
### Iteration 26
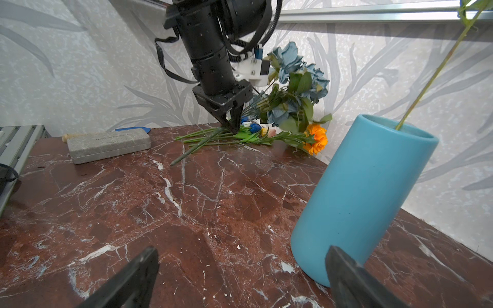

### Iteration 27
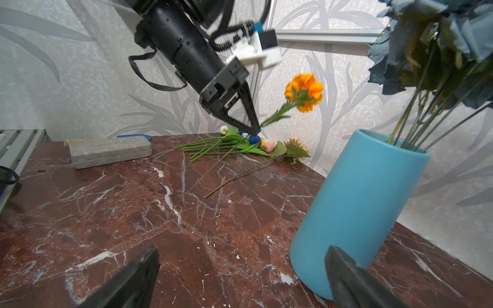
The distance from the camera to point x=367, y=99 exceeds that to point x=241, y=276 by 0.251 m.
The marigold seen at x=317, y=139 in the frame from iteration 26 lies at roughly 0.525 m from the camera.
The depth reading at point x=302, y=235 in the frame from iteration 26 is 0.252 m.
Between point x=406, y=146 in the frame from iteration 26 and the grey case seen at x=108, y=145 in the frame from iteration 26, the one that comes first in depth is point x=406, y=146 in the frame from iteration 26.
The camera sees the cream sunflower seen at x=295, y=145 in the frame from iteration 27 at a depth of 0.652 m.
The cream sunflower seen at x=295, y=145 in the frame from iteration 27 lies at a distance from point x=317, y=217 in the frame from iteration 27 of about 0.445 m.
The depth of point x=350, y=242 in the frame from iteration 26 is 0.205 m.
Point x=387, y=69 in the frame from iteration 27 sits 0.224 m from the camera.
